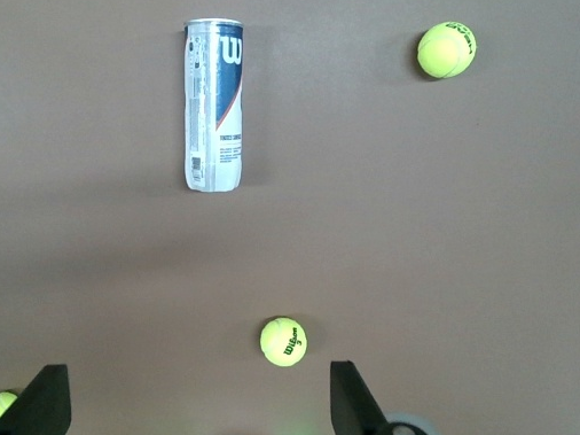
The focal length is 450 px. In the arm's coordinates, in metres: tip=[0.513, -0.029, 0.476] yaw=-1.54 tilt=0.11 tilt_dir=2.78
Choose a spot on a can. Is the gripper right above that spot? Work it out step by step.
Can: at (212, 51)
Spot straight below the gripper: (231, 182)
Offset right in the image ≈ -0.021 m
Offset up in the image ≈ 0.161 m
Image right, in the arm's axes = (cos(yaw), sin(yaw)) = (cos(-1.54), sin(-1.54)) = (0.031, -1.000)
Image up, in the arm's axes = (-sin(yaw), cos(yaw)) = (1.000, 0.031)
Move = offset right × image right + offset up × image up = -0.021 × (0.031, -1.000) + 0.161 × (1.000, 0.031) = (0.160, 0.026) m
Target = tip + move = (0.513, -0.029) + (0.160, 0.026) = (0.673, -0.003) m
Length of the move = √(0.160² + 0.026²) = 0.162 m
Lined up (within 0.02 m)? 0.162 ≥ 0.02, so no
